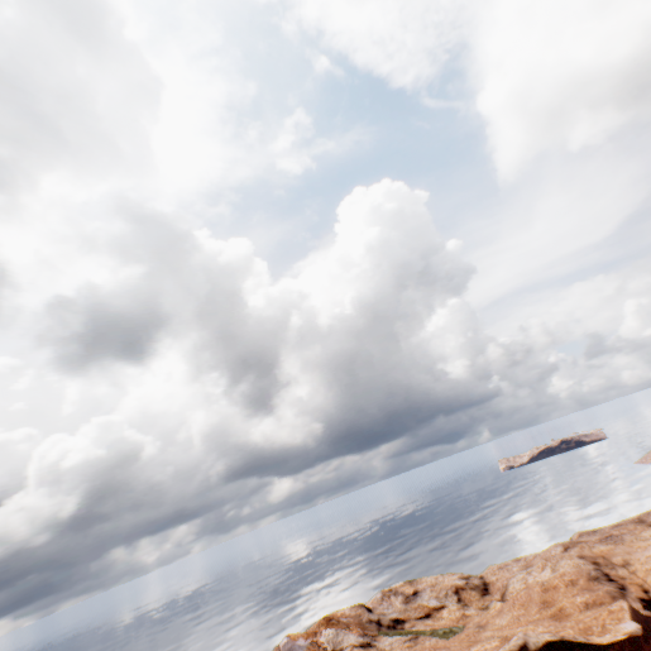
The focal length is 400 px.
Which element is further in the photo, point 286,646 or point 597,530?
point 597,530

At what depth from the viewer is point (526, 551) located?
253 ft

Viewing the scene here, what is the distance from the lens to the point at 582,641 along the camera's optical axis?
1664 centimetres

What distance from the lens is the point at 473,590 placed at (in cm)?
3832

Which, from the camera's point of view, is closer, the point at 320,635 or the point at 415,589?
the point at 320,635

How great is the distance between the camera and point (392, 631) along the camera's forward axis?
2967cm

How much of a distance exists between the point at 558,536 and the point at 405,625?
63770mm

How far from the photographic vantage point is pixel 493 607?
116 feet

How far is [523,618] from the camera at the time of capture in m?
28.7

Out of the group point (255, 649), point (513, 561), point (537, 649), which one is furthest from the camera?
point (255, 649)

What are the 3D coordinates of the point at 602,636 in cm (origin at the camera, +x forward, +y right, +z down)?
(1905, 1301, 1452)

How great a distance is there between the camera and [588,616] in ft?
76.5

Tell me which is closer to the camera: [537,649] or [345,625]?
[537,649]

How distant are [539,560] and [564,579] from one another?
8922 millimetres

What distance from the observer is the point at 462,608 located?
34630 millimetres

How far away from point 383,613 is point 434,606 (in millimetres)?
5653

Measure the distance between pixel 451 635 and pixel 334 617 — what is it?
27.9ft

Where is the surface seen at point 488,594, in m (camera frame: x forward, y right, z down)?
(37.97, 15.26, 24.92)

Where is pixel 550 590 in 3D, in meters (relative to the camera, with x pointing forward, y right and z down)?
(30.64, 17.03, 19.93)

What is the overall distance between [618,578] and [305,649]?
26362 mm

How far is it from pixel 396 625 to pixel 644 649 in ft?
62.6

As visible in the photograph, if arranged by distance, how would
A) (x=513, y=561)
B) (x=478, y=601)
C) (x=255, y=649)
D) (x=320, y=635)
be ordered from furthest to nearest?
1. (x=255, y=649)
2. (x=513, y=561)
3. (x=478, y=601)
4. (x=320, y=635)

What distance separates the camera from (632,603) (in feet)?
86.3
